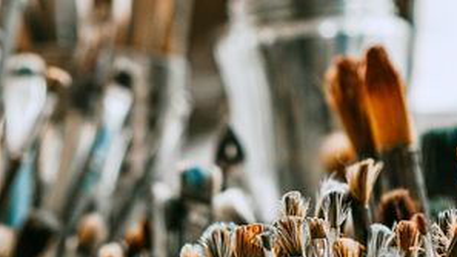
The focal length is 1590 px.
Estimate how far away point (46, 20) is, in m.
1.265
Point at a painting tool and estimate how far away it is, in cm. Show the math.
Location: (393, 128)
Edges: (373, 46), (416, 211)
Apparent size = sqrt((416 - 373)^2 + (211 - 46)^2) = 171 px
Real size ≈ 8.7 cm
Depth = focal length * real size / apparent size = 1590 * 8.7 / 171 = 80.9 cm
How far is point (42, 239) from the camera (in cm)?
104.2
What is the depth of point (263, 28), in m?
1.114
